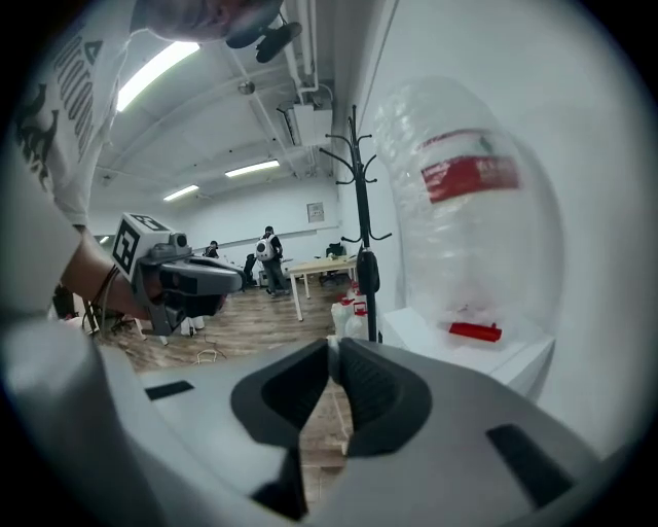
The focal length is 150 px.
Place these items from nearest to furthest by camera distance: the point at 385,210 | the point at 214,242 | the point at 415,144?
the point at 415,144 < the point at 385,210 < the point at 214,242

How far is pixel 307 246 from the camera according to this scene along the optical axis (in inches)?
184.11

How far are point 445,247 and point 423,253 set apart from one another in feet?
0.16

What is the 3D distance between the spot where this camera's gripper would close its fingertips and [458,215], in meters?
0.23

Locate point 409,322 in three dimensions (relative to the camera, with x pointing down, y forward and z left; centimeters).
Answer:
(14.1, 32.7, -17.6)

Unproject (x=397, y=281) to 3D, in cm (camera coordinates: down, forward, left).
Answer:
(13.2, 100.4, -43.0)

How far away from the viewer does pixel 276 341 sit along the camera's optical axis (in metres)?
1.73

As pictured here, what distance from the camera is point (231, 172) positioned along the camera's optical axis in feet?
9.06

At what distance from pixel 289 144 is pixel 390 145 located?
3648 mm

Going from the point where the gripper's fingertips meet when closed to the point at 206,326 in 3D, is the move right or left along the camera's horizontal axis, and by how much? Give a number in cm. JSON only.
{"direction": "left", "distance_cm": 215.0}

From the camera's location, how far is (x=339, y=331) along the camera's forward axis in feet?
4.62

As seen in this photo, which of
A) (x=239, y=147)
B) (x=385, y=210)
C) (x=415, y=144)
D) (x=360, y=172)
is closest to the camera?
(x=415, y=144)

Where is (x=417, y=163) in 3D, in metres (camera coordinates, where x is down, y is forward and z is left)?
(-0.161, 0.210, -0.137)

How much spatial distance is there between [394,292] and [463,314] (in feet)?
3.04

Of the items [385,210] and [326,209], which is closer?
[385,210]

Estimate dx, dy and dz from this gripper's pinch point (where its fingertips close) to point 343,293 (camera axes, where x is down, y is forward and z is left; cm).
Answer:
(61.0, 308.3, -21.8)

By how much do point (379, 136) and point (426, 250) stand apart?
10.02 inches

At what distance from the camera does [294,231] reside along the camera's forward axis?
455.8cm

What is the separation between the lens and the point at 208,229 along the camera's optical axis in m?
4.25

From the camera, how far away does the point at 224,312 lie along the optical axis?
8.876 feet

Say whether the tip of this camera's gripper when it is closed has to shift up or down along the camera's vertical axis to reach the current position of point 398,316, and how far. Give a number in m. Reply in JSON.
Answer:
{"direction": "down", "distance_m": 0.087}

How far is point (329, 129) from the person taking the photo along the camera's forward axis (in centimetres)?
208.2

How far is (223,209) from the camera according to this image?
4.22 m

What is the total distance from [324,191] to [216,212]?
3.55m

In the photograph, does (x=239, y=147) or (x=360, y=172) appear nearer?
(x=360, y=172)

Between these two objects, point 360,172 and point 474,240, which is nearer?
point 474,240

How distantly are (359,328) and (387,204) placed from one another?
95.0 centimetres
